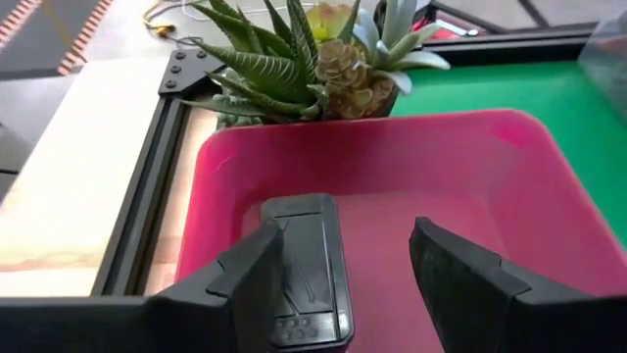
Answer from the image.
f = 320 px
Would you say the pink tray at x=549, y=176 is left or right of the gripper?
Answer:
right
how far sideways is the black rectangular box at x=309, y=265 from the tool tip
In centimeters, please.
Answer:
1.3 to the left
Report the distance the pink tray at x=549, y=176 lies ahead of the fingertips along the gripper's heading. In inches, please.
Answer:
2.5
